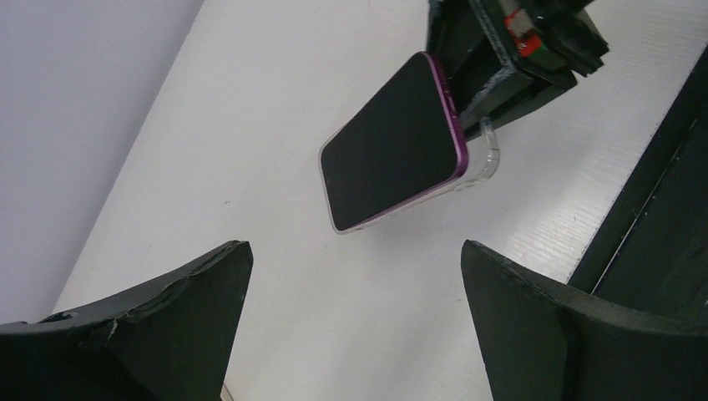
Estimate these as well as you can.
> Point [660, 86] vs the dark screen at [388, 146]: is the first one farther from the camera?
Yes.
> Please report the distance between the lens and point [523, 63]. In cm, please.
14.6 cm from the camera.
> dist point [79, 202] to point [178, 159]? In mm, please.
Straight line: 241 mm.
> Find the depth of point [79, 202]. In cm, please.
It's about 67.2 cm away.
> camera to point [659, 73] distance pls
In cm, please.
The depth is 29.6 cm.
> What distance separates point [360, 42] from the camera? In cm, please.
It's 45.9 cm away.
